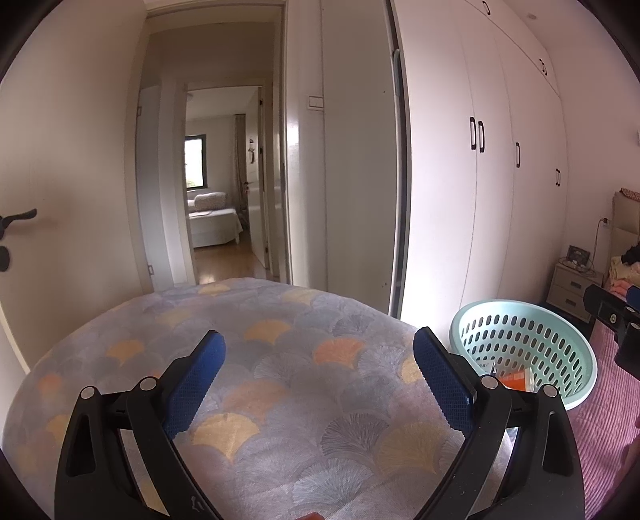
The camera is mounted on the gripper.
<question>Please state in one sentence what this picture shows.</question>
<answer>The picture shows a robot's or hand-held gripper's view of a bedroom, with its dark jaws extended over a surface covered in patterned fabric.</answer>
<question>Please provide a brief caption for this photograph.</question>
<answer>Gripper view of a bedroom with white wardrobes</answer>
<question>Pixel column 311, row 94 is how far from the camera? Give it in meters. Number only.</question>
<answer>0.942</answer>
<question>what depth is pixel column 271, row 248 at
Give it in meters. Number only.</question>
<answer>2.356</answer>
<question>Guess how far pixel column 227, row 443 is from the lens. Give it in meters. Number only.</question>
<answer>0.144</answer>
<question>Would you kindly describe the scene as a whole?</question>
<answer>A fabric with a fan-shaped pattern fills the foreground beneath dark gripper jaws with blue pads, and a pale turquoise basket with holes stands at its right side. Tall white wardrobes with dark handles line the wall behind, beside a small nightstand. On the left, an open door leads towards another room in which a bed and a window are visible.</answer>
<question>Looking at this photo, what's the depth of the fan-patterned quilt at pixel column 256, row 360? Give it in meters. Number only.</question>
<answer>0.237</answer>
